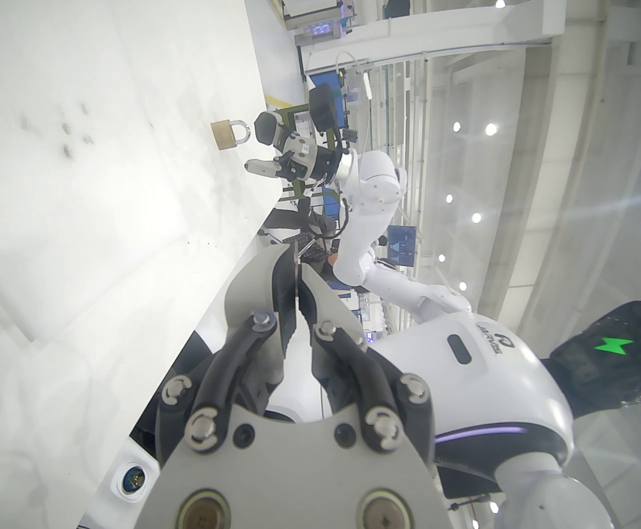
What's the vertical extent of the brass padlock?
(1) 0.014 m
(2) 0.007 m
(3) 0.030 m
3
